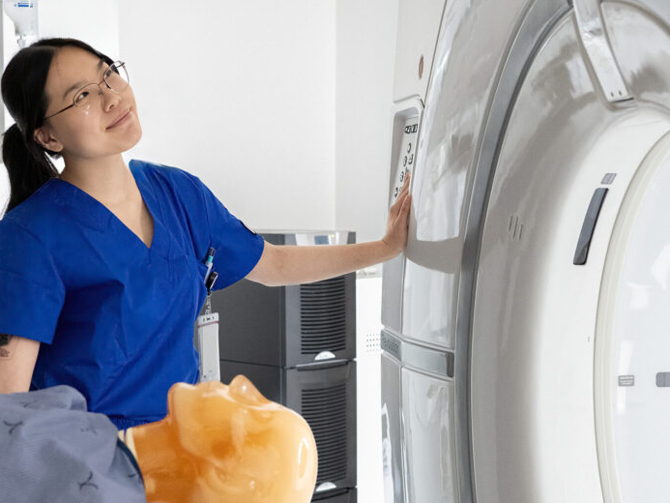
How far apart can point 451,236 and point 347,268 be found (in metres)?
0.29

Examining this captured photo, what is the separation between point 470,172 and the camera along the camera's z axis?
1.56 meters

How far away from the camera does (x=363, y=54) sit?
14.6ft

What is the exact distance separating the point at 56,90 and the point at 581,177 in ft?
2.61

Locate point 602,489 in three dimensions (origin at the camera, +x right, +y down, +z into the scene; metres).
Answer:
(0.42, 0.38, 1.57)

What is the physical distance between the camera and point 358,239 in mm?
4405

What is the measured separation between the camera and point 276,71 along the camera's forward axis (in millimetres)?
4463

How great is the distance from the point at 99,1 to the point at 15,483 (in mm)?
2922

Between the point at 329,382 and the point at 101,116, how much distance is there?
1.84 meters

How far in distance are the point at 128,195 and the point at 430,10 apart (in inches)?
25.0

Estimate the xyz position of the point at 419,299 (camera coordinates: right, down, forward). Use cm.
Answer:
(15, 8, 172)

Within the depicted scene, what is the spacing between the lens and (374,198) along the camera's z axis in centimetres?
441

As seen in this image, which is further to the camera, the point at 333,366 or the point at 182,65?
the point at 182,65

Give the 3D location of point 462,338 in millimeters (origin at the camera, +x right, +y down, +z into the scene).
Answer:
(203, 138, 1587)

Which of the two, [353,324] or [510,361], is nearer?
[510,361]

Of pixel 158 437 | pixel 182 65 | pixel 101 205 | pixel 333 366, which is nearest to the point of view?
pixel 158 437

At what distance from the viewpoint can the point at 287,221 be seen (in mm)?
4510

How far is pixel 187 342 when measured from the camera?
1.54 metres

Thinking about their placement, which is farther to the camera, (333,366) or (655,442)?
(333,366)

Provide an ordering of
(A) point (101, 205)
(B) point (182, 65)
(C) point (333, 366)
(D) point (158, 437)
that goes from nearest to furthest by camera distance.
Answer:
1. (D) point (158, 437)
2. (A) point (101, 205)
3. (C) point (333, 366)
4. (B) point (182, 65)

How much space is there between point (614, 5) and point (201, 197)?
77cm

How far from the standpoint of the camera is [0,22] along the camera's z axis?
2.72 m

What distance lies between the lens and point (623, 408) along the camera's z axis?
63.9 inches
